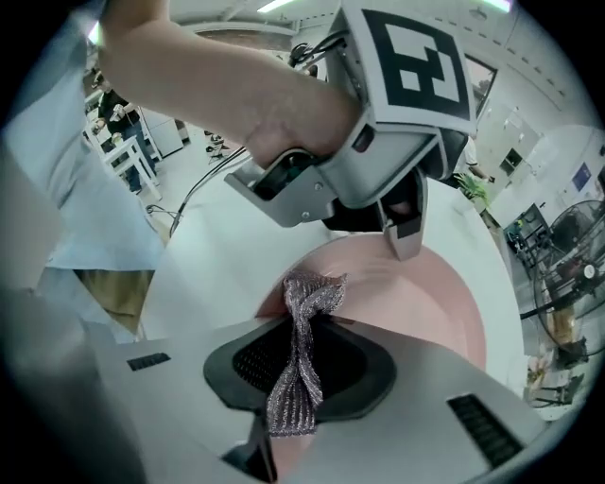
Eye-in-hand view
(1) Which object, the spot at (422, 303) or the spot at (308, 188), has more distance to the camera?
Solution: the spot at (422, 303)
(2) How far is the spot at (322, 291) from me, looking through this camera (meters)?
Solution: 0.092m
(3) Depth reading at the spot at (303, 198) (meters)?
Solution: 0.096m
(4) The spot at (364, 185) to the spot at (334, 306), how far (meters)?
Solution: 0.079m
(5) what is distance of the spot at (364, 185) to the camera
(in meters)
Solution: 0.077m
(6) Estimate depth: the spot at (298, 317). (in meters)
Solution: 0.081m
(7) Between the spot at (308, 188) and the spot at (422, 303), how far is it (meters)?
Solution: 0.170m
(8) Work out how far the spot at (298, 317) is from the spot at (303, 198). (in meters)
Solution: 0.078m
